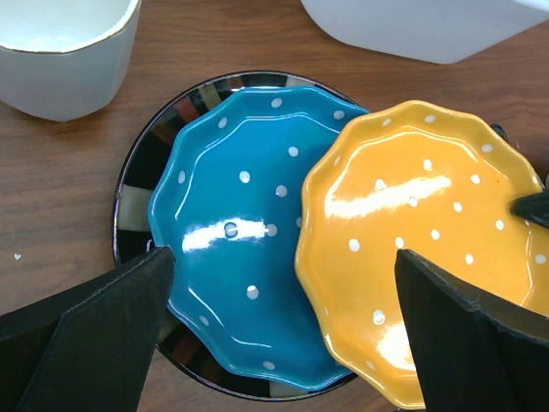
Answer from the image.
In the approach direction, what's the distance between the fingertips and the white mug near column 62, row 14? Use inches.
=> The white mug near column 62, row 14 is 6.1 in ahead.
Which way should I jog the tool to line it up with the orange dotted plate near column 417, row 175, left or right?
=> Looks like right.
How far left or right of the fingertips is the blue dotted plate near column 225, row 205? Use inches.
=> 1.6 in to the left, approximately.
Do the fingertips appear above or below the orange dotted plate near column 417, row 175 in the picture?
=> In the picture, the fingertips are below the orange dotted plate near column 417, row 175.
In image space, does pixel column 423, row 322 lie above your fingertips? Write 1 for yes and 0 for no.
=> 0.
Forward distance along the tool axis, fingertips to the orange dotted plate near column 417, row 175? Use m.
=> About 0.107 m along the axis.
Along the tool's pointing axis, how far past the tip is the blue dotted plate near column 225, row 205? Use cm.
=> Estimated 7.6 cm.
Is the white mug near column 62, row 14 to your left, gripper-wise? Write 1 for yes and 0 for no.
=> 1
